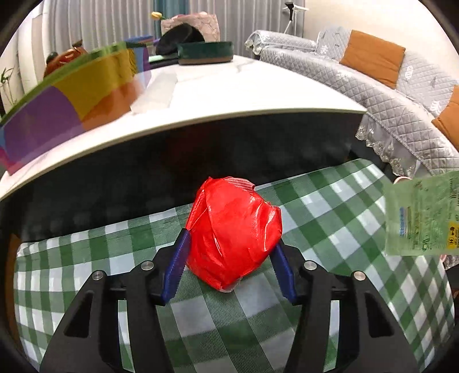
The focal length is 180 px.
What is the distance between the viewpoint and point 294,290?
0.205ft

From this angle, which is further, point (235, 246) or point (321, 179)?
point (321, 179)

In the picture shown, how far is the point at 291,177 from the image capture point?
0.222 meters

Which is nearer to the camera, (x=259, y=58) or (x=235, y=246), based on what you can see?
(x=235, y=246)

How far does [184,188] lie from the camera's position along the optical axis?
0.172m

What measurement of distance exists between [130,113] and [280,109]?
0.461 ft

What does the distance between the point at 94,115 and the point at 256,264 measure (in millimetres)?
180

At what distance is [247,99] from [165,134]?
85 mm

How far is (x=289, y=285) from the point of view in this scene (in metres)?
0.067

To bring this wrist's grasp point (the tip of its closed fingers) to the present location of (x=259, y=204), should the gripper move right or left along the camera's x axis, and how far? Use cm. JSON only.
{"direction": "right", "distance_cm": 1.8}

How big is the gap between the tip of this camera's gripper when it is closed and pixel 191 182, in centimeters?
6.7

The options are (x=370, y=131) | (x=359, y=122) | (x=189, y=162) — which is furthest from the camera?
(x=370, y=131)

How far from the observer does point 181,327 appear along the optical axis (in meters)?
0.108

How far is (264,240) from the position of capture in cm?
9.2

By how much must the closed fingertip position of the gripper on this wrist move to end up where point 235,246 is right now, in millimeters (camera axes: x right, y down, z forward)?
(4, -2, -37)

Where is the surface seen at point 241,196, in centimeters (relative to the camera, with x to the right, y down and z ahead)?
(0.7, 0.6, 10.7)

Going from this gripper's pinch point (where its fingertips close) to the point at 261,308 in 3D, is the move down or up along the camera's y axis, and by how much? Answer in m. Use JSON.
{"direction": "down", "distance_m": 0.067}

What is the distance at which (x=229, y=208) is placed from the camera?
10.4 centimetres

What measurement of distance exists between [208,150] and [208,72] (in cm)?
20.3

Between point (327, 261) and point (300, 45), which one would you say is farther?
point (300, 45)

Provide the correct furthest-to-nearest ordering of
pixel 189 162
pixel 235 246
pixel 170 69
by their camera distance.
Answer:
pixel 170 69 → pixel 189 162 → pixel 235 246

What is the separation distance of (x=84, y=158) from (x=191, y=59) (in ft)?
1.141

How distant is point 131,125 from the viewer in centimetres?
12.2

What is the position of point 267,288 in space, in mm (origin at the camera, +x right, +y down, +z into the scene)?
(34, 88, 133)

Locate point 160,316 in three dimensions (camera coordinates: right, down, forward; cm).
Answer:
(-5.9, 11.0, 11.2)

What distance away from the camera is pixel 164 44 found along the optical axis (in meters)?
0.370

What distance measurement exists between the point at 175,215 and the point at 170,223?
11mm
